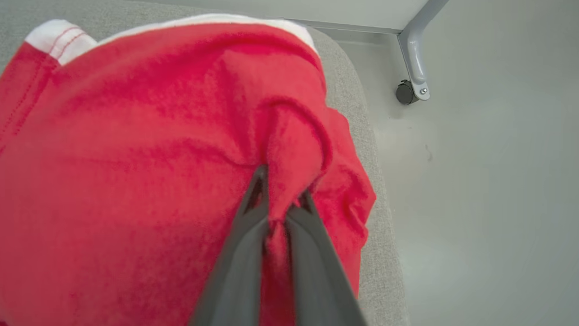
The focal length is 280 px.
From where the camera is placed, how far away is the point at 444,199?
2.078 ft

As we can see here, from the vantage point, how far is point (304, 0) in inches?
23.85

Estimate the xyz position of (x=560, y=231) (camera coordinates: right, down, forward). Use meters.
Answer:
(0.688, 0.173, 0.744)

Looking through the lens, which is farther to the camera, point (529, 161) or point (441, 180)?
point (529, 161)

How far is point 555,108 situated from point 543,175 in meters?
0.275

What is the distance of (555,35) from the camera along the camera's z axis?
105.2 cm

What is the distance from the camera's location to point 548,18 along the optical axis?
108.3cm

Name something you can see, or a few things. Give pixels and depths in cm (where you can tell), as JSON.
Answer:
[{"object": "caster", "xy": [406, 91], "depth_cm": 67.8}, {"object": "garment", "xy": [130, 172]}]

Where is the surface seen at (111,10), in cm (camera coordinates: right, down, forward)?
(-15.6, -13.3, 22.2)

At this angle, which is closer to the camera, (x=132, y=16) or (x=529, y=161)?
(x=132, y=16)

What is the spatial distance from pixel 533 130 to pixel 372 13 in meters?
0.612

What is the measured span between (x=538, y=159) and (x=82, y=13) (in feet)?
3.526

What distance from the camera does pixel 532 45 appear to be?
100.4cm

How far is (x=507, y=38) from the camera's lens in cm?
96.5

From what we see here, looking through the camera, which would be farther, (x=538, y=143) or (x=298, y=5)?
(x=538, y=143)

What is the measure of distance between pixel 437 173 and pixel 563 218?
0.418m

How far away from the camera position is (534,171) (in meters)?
0.799

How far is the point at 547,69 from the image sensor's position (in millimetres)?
977
